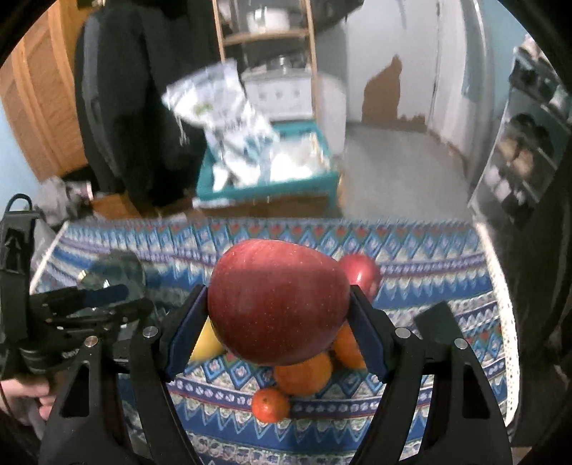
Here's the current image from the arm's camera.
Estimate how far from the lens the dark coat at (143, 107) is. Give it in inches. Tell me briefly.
Approximately 17.9 inches.
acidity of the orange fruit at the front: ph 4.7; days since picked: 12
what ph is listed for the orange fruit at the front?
ph 4.7
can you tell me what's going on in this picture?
a black two-fingered gripper is holding a big, round, dark red object over a table with some fruit on a patterned cloth, with a cluttered room behind.
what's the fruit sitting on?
a table with a blue patterned cloth
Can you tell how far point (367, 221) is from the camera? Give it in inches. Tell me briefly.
13.9 inches.
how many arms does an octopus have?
eight
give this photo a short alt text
black gripper holding a round red object above fruit on a patterned table.
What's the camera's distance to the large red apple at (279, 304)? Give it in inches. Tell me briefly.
Roughly 3.2 inches.
